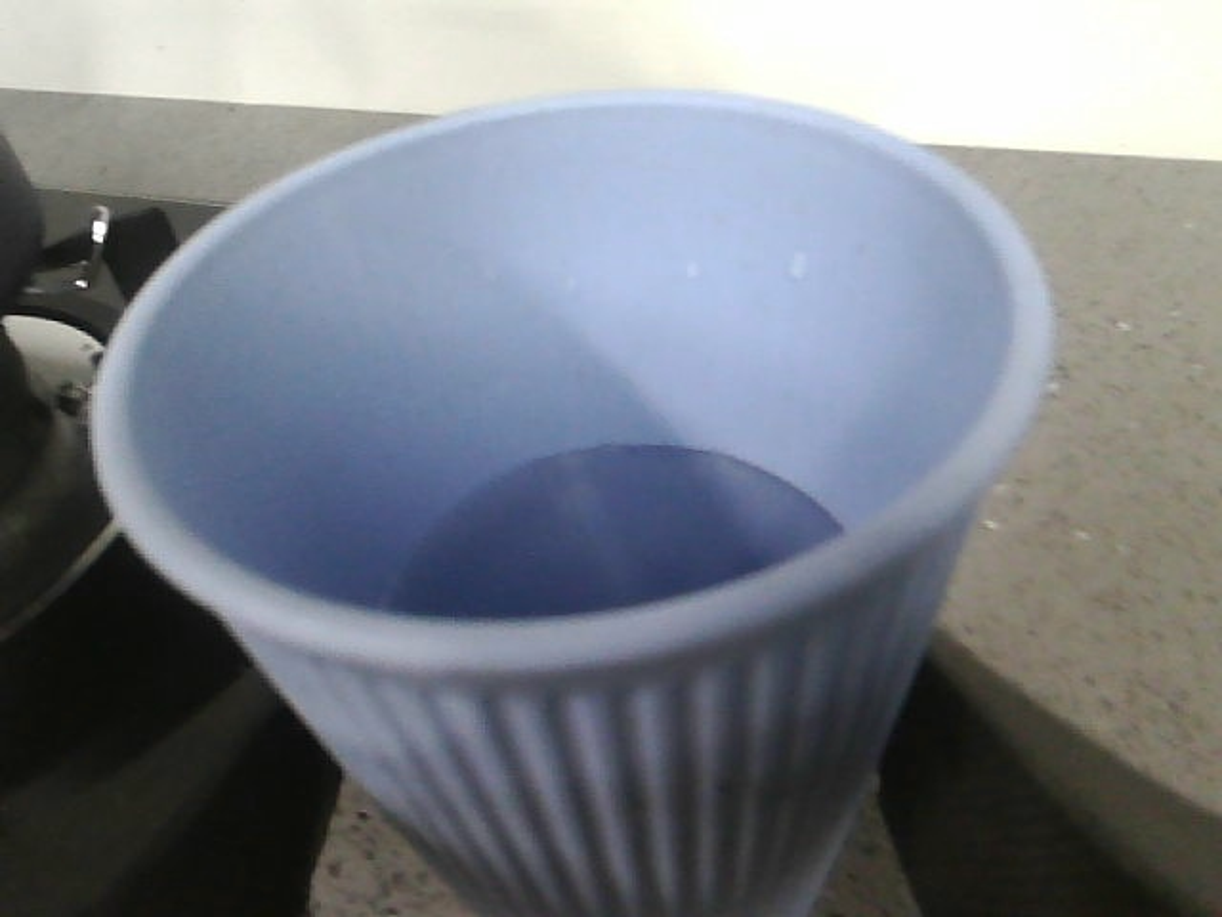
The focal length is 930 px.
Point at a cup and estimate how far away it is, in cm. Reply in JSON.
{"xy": [571, 381], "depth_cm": 13.1}
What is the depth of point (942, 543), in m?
0.065
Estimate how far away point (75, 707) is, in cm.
21.9
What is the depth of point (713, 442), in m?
0.136
